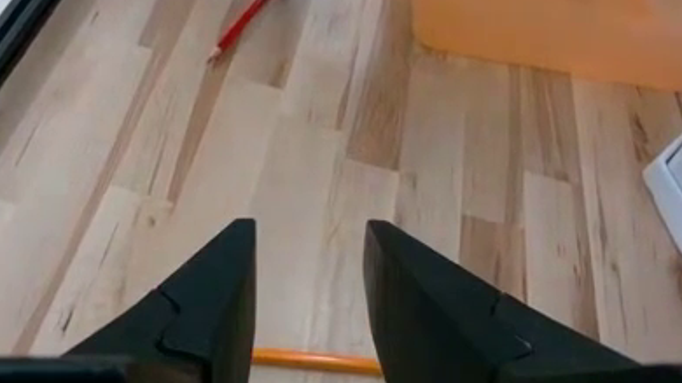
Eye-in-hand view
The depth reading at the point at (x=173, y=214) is 34 cm.
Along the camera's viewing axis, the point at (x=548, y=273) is 38 cm out.
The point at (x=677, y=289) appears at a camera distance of 40 cm.
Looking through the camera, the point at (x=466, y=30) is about 44 cm away.
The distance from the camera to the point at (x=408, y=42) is 46 cm.
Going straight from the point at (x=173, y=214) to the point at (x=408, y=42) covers 24 cm.
